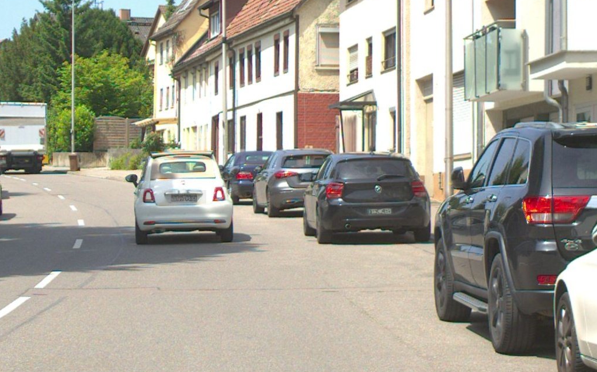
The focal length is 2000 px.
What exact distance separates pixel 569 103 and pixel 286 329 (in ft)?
63.4

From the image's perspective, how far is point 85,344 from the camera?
16.4 m

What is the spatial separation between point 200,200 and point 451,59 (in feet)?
51.9

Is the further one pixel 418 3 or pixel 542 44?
pixel 418 3

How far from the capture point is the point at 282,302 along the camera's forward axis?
68.5ft

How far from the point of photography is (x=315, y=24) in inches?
2411

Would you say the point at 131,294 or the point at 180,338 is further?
the point at 131,294

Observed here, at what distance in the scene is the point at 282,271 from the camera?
86.3ft

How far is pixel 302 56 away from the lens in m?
63.1

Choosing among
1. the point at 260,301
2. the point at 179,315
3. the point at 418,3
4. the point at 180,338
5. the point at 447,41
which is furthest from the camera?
the point at 418,3

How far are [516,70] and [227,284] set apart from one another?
45.8ft

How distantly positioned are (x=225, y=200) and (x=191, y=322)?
44.2ft

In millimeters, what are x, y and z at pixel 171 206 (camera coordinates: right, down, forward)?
(-2031, 330, 31927)

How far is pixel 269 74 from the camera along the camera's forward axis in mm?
68131

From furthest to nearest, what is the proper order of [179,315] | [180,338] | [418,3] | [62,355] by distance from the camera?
[418,3] → [179,315] → [180,338] → [62,355]

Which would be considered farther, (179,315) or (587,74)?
(587,74)

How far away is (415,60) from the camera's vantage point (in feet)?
169

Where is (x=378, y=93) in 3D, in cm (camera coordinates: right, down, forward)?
(228, -262, 5692)

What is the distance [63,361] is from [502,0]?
2576cm

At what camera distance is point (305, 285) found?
2366cm

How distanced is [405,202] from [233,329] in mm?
13315

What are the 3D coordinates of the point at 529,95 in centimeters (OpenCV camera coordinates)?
(416, -161, 3631)

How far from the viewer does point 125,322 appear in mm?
18562
